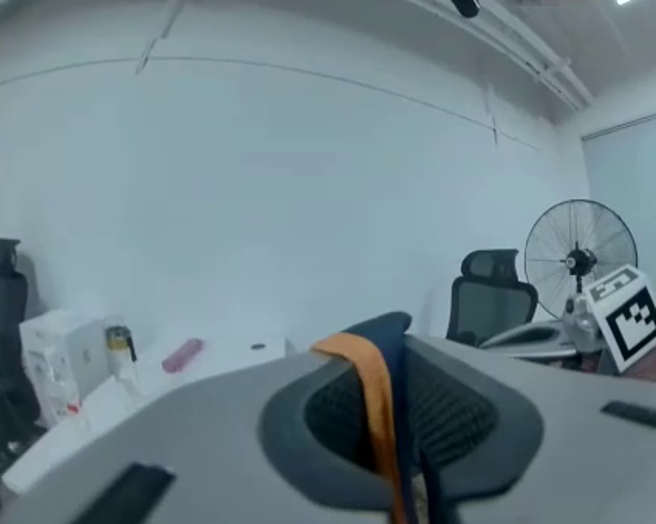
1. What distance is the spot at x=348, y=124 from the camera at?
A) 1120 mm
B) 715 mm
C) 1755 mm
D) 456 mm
A)
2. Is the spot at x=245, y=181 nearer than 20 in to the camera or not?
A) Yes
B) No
B)
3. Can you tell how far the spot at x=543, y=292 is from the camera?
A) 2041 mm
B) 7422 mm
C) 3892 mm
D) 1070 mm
D)
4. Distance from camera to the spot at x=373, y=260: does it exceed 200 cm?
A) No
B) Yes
A)
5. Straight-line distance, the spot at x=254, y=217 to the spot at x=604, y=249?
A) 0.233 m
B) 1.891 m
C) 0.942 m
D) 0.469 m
B)
